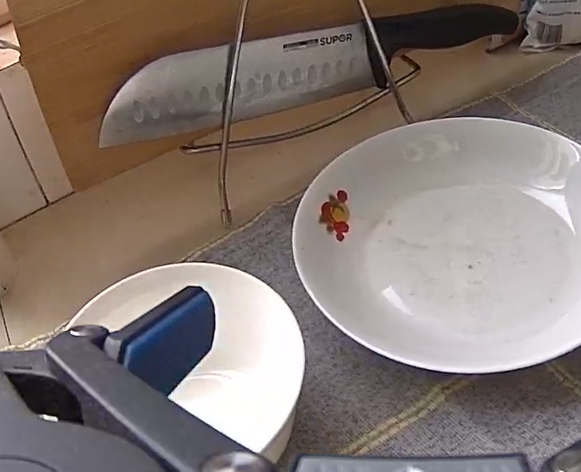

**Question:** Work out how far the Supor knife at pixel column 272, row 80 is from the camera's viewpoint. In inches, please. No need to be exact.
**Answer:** 14

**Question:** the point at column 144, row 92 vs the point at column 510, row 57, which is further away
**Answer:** point at column 510, row 57

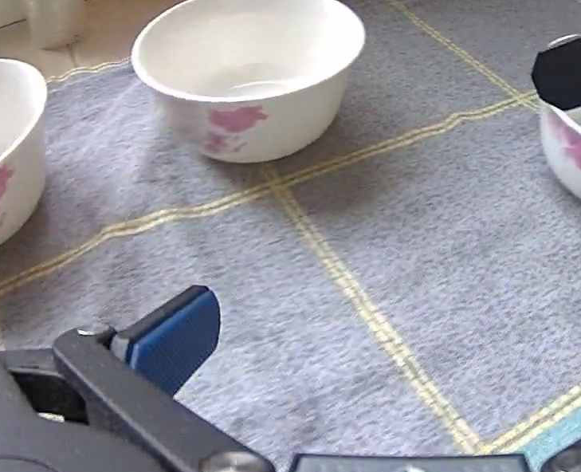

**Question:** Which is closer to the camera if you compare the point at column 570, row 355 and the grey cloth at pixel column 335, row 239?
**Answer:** point at column 570, row 355

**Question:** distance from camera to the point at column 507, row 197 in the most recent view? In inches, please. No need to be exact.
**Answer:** 11

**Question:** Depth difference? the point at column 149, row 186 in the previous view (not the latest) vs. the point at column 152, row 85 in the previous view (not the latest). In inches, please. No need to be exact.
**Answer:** 4

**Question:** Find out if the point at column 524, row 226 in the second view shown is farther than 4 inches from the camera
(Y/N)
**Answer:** Y

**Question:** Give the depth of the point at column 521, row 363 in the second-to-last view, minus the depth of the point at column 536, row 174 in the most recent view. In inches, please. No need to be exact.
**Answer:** -2

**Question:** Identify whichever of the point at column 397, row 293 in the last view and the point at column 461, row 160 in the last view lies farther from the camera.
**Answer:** point at column 461, row 160 in the last view

